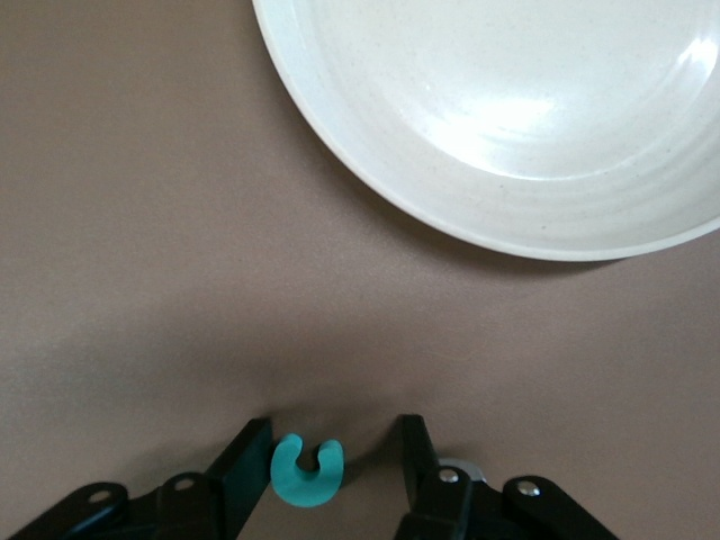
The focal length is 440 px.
- Distance of the cream-white plate at (339, 111) from the lens?
a. 9 in b. 5 in
- b
- Guess how far the point at (459, 241) is from the lens.
a. 3 in b. 2 in c. 1 in d. 6 in
- d
- How far is the point at (509, 524) from me, looking through this camera?
a. 2 in b. 4 in
- b
